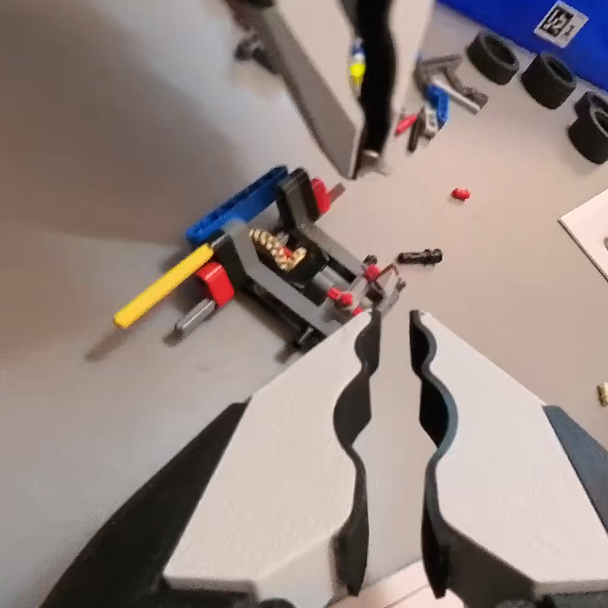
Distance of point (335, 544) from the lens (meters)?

It's 0.066 meters away.

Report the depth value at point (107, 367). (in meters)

Around 0.161 meters.

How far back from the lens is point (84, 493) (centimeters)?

Around 14.0 centimeters.

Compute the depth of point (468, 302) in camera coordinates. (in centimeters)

It's about 23.2 centimeters away.

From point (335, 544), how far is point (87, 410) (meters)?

~0.109 meters

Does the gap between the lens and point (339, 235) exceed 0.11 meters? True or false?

True.

